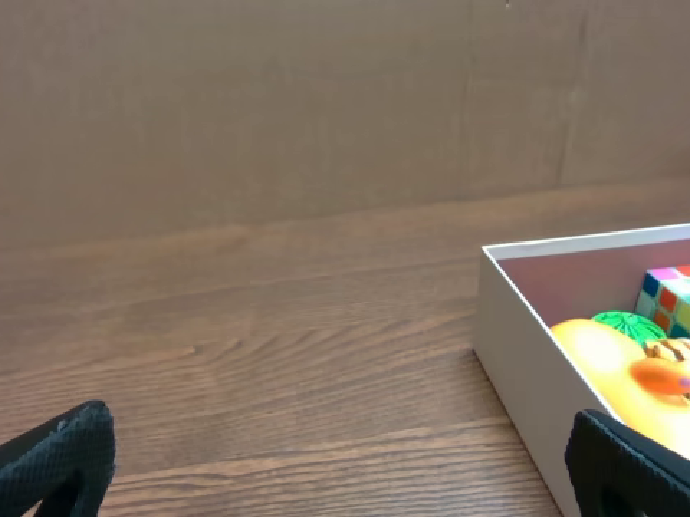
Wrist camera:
How far does the arm still need to advance before the fingertips are even with the orange toy located at (660, 402), in metres? Answer in JSON. -> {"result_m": 0.105}
How much lateral travel brings the tool tip in line with the container located at (525, 345), in metres? Answer in JSON. Count right as positive. -> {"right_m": 0.106}
Measured only along the gripper's pointing direction, how far away from the fingertips is the container located at (525, 345), in metres? Answer in JSON. -> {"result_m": 0.150}
Say whether the arm needs to shift left or right to align with the orange toy located at (660, 402). Answer in JSON. -> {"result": "right"}
